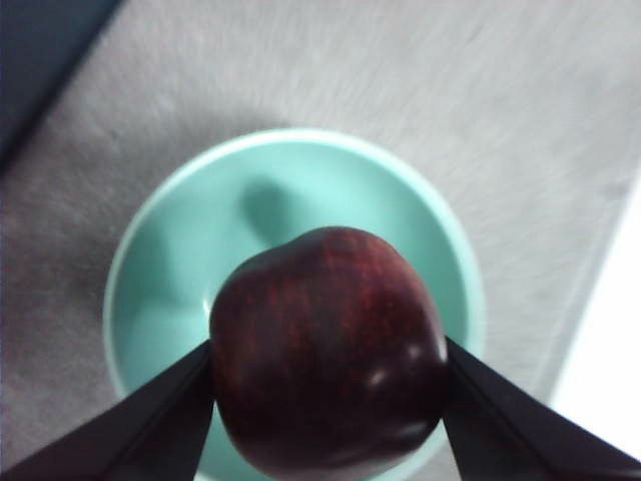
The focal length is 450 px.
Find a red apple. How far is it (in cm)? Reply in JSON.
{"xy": [328, 341], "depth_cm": 9.2}
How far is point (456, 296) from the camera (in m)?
0.161
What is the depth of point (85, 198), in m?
0.193
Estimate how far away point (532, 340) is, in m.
0.219
